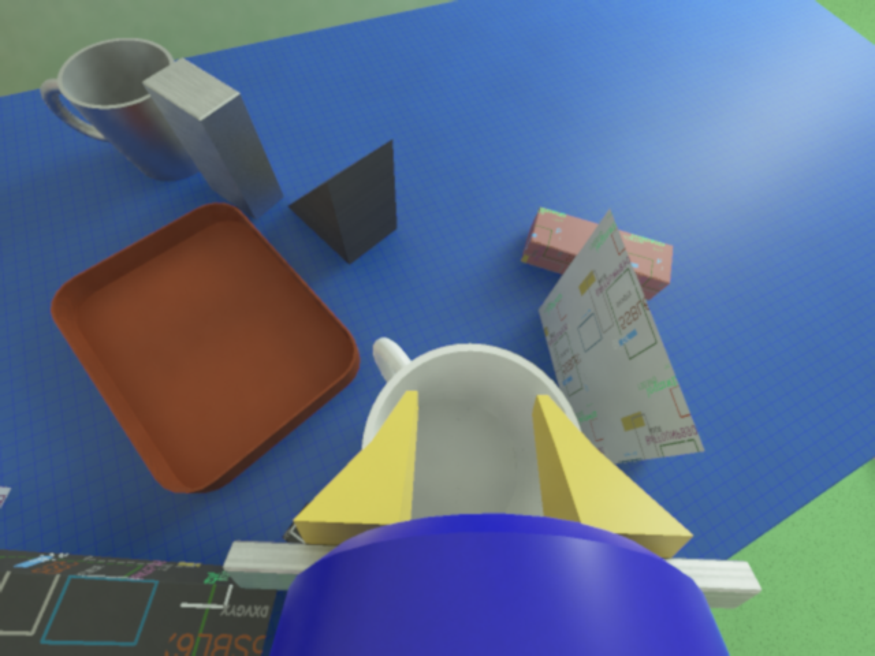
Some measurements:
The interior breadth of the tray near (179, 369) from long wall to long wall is 5.4 inches.
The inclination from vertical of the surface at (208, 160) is 0°.
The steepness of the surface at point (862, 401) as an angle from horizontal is 0°.
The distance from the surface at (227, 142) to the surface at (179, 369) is 6.3 inches.
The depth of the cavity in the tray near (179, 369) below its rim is 0.8 inches.
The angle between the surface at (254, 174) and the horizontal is 90°.
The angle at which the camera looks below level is 67°.
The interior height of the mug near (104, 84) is 2.7 inches.
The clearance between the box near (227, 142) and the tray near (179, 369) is 0.3 inches.
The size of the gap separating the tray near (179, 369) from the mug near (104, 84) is 2.2 inches.
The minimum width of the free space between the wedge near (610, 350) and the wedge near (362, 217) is 5.4 inches.
